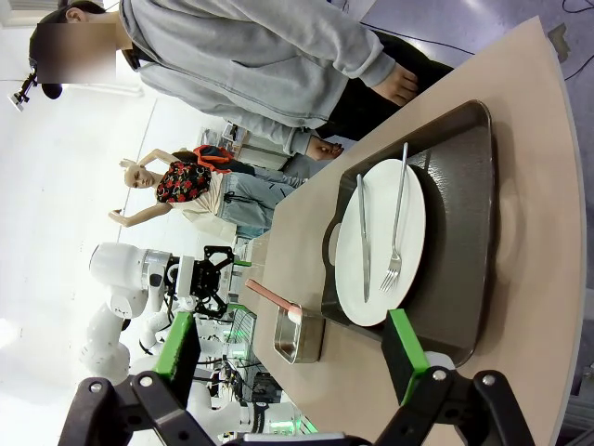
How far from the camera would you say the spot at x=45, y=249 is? ~346.0 cm
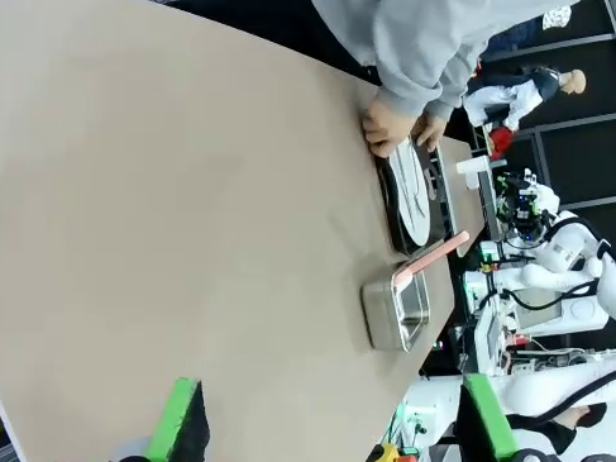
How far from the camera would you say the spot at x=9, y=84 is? ~25.2 cm
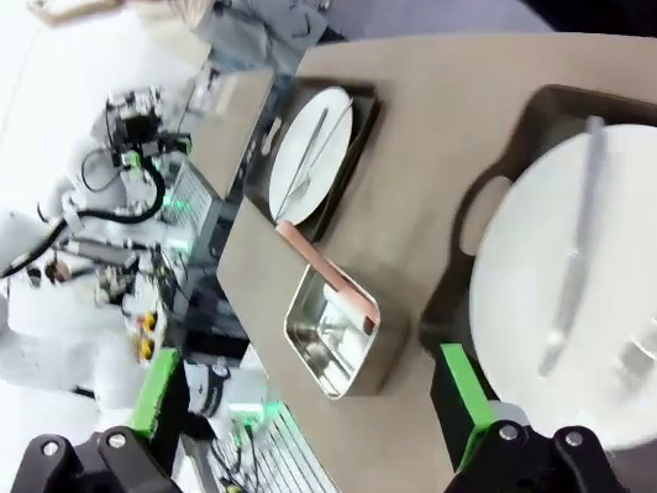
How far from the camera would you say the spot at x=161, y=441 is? ~11.6 cm
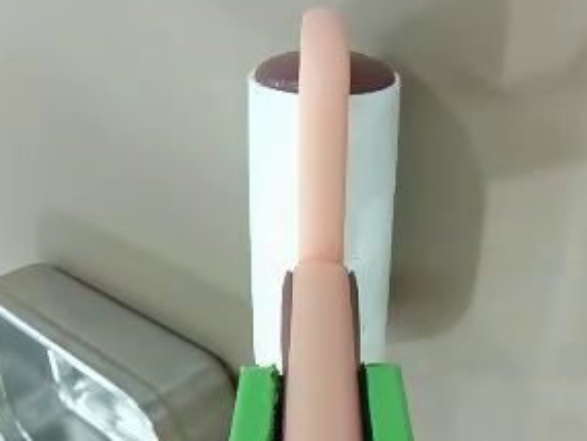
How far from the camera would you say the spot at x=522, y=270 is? ~22.7 cm
